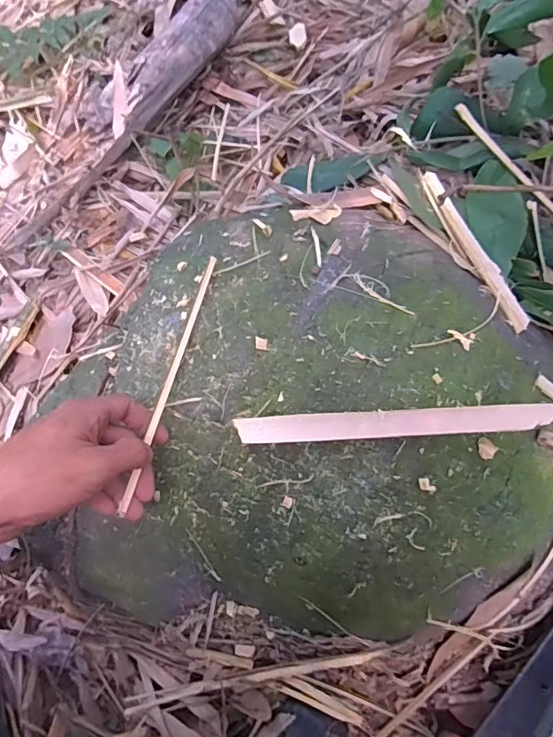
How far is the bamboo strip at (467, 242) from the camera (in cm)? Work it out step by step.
Endpoints: (419, 174), (526, 330)
Real span ≈ 18.8 cm
Apparent span = sqrt((526 - 419)^2 + (330 - 174)^2) = 189 px
Focal length ≈ 500 px
Depth = focal length * real span / apparent span = 500 * 18.8 / 189 = 49.7 cm
